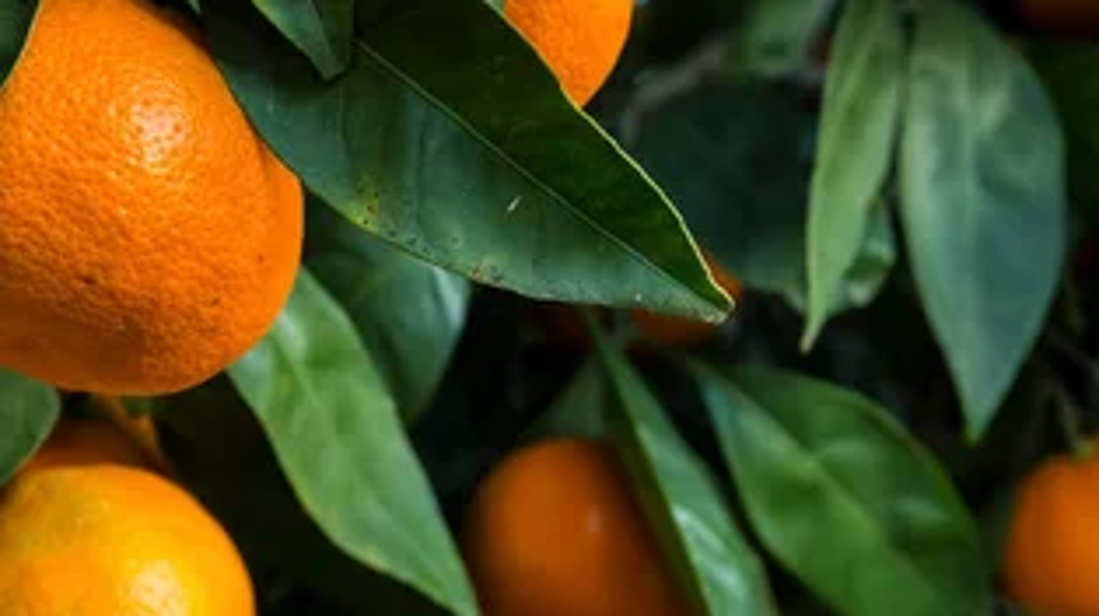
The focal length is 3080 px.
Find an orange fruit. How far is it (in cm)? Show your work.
Pixel: (106, 211)
Opposite edges: (33, 376), (187, 26)
Span in the image = sqrt((187 - 33)^2 + (376 - 26)^2) = 382 px
Actual span ≈ 5.8 cm
Distance from the camera = focal length * actual span / span in the image = 3080 * 5.8 / 382 = 46.8 cm
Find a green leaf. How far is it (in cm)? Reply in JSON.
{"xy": [719, 586], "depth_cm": 60.5}
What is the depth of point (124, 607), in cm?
53.3
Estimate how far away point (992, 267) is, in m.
0.649
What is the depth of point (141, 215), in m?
0.462
